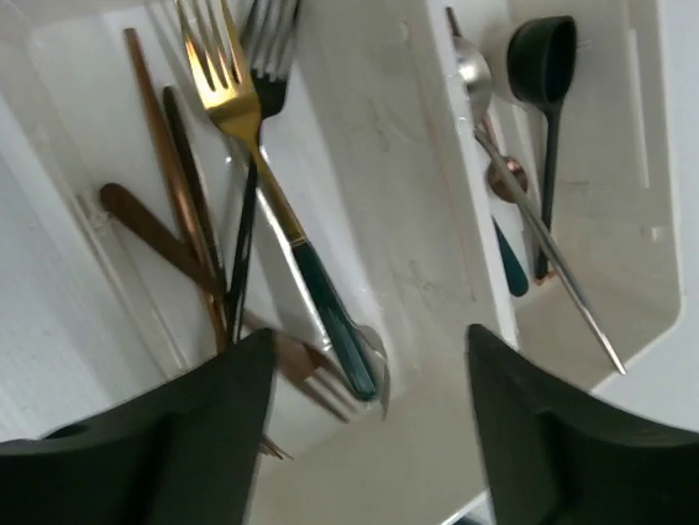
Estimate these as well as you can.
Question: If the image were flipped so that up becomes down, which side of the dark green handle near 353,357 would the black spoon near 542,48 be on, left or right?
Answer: right

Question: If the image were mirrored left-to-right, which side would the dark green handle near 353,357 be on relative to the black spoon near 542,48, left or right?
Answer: right

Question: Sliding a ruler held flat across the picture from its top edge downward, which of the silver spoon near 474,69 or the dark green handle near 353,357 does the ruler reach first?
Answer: the silver spoon

